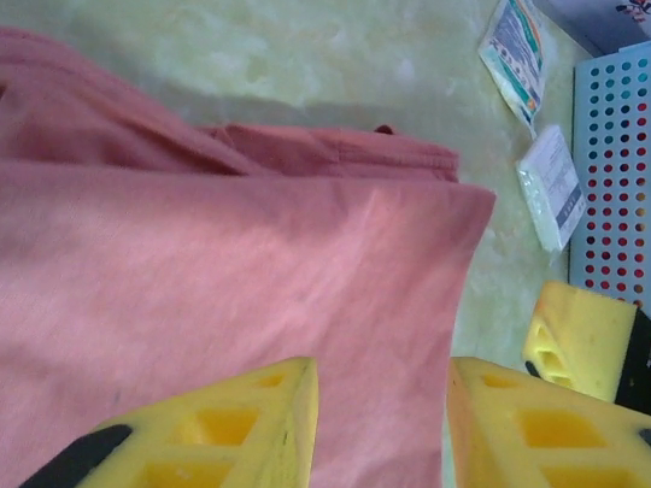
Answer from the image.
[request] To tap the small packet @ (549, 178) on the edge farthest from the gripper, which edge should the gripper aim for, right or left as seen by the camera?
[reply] Right.
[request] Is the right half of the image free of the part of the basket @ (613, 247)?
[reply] No.
